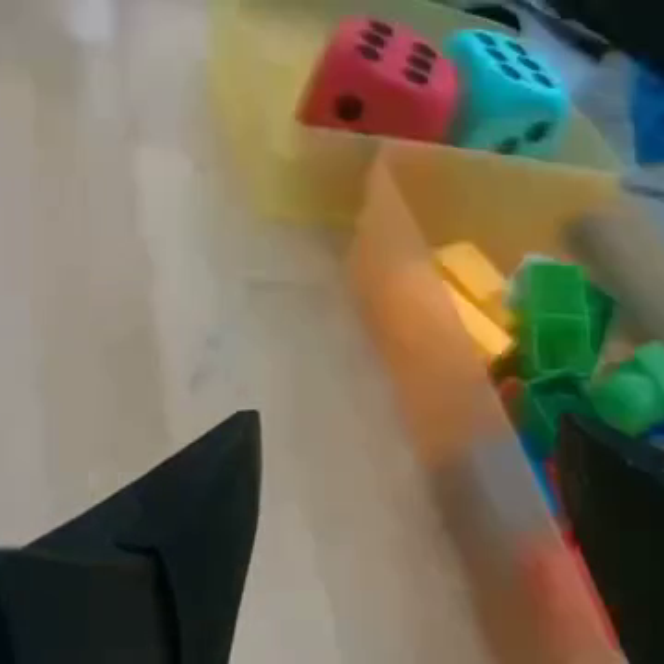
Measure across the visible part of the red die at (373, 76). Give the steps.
Physical size ~ 7.6 cm
Edges: (315, 68), (456, 89)
Size in the image = sqrt((456 - 315)**2 + (89 - 68)**2) = 143 px
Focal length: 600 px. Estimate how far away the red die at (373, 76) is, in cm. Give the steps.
Distance = focal length * physical size / size in the image = 600 * 7.6 / 143 = 31.9 cm
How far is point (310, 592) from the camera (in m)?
0.215
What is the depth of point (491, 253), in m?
0.386
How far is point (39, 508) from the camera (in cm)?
19.6
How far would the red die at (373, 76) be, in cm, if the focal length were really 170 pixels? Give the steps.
Distance = focal length * physical size / size in the image = 170 * 7.6 / 143 = 9.0 cm
